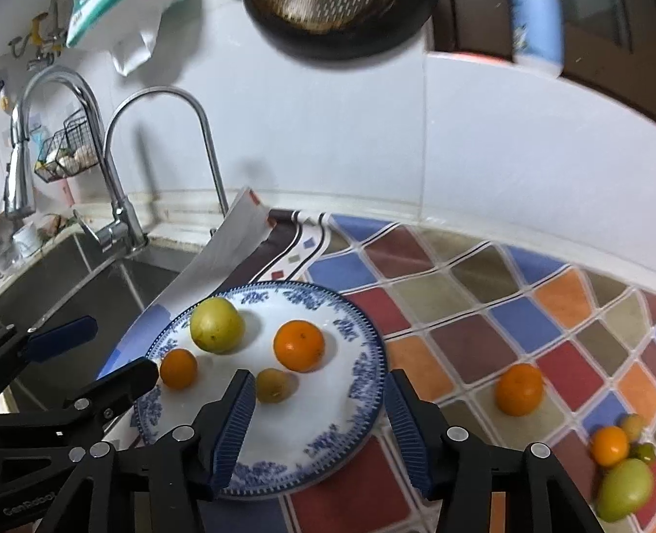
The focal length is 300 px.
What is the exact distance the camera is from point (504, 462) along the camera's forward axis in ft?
0.197

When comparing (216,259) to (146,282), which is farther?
(146,282)

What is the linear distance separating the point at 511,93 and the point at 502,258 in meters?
0.186

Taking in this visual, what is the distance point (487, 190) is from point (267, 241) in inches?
11.45

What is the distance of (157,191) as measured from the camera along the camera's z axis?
52.4cm

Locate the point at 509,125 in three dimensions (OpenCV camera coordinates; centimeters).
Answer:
(19.1, -15.4, 25.0)

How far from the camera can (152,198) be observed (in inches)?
21.01

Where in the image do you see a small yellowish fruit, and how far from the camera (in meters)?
(273, 385), 0.201 meters

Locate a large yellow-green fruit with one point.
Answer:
(217, 326)

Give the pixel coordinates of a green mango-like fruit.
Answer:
[625, 489]

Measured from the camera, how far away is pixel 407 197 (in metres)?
0.351

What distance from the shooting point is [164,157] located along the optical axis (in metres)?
0.467

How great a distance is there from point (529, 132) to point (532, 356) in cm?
22.8

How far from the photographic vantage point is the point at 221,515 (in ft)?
0.439

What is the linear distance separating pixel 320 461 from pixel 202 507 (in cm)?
9.0

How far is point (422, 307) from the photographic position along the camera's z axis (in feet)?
0.946

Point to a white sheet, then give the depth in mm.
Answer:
(228,252), 353 mm

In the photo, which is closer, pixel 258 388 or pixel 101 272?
pixel 258 388

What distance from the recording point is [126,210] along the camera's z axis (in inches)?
17.68

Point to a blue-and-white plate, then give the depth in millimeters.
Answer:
(364,364), 225 millimeters

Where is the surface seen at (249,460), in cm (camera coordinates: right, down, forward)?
(-5.3, 12.8, 16.4)

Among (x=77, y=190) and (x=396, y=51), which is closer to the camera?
(x=396, y=51)
